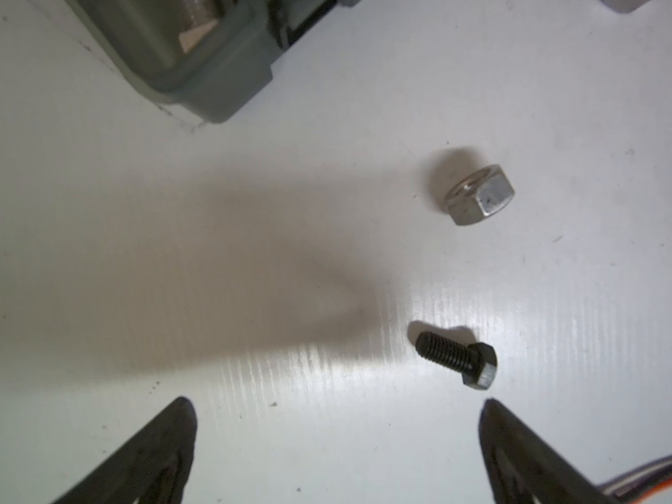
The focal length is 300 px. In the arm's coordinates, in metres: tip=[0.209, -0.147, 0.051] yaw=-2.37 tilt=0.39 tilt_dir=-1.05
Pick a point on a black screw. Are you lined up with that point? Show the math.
Black screw: at (457, 359)
Spot straight below the gripper: (329, 357)
Gap right in the picture ≈ 0.053 m
Gap up in the picture ≈ 0.004 m
Picture right, in the arm's axes = (cos(yaw), sin(yaw)) = (cos(-2.37), sin(-2.37)) = (-0.717, -0.697)
Picture up, in the arm's axes = (-sin(yaw), cos(yaw)) = (0.697, -0.717)
Move = gap right × picture right + gap up × picture up = 0.053 × (-0.717, -0.697) + 0.004 × (0.697, -0.717) = (-0.035, -0.040) m
Target = tip + move = (0.209, -0.147) + (-0.035, -0.040) = (0.174, -0.187) m
Length of the move = √((-0.035)² + (-0.040)²) = 0.053 m
Lined up (within 0.02 m)? 0.053 ≥ 0.02, so no
